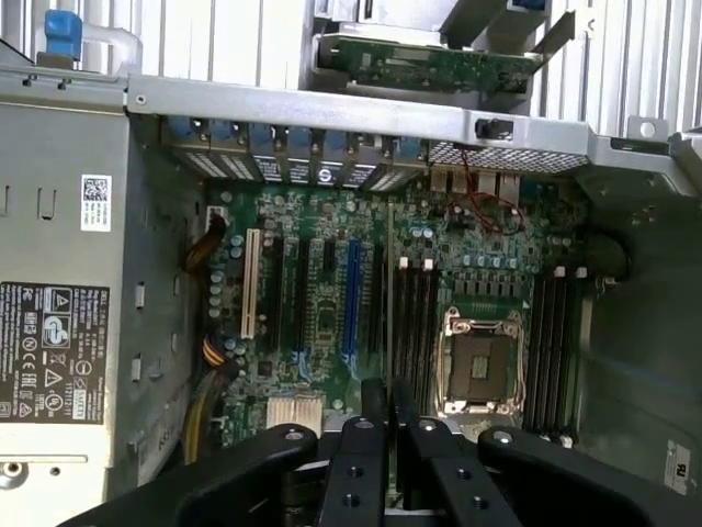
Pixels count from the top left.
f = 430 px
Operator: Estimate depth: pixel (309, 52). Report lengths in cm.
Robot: Approximately 36.6 cm.
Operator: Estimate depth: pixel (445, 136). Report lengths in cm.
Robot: Approximately 21.1 cm.
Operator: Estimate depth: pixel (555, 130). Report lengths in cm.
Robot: Approximately 21.7 cm.
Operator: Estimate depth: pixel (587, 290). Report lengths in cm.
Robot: Approximately 37.7 cm.
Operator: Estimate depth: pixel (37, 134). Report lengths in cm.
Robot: Approximately 19.2 cm.
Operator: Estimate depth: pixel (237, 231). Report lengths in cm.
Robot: Approximately 35.0 cm.
